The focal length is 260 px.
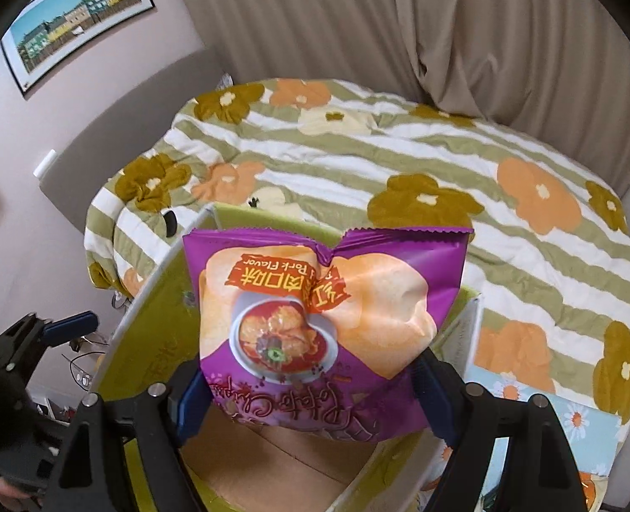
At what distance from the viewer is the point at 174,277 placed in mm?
190

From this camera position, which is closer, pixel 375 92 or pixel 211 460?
pixel 211 460

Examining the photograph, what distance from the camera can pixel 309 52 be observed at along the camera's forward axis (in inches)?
30.10

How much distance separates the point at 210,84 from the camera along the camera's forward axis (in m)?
0.877

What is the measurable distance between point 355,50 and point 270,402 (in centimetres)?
102.5

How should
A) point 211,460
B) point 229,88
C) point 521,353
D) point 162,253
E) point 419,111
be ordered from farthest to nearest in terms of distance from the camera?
point 229,88 > point 419,111 > point 162,253 > point 521,353 > point 211,460

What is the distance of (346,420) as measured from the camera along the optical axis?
0.279ft

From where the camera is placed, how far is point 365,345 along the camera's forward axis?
0.266 feet

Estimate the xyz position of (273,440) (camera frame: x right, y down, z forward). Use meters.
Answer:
(-0.039, 0.173, 0.196)

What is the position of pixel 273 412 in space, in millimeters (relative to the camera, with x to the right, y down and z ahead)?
(-16, 58, 83)

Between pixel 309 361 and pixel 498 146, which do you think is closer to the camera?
pixel 309 361

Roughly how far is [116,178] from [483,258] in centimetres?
96.1

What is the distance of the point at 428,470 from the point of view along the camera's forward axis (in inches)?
3.18

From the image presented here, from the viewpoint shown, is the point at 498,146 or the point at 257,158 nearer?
the point at 498,146

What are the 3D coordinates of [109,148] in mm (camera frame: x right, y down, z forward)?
(-730, -398, 643)

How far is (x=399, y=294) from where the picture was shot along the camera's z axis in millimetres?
85

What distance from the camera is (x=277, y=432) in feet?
0.659

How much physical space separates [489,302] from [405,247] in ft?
1.310

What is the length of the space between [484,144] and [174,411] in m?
0.751

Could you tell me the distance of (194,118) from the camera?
0.726m

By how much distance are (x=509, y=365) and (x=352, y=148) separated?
59.6 cm

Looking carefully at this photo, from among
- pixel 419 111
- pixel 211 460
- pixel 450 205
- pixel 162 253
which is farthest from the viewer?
pixel 419 111

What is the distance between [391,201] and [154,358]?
0.490m
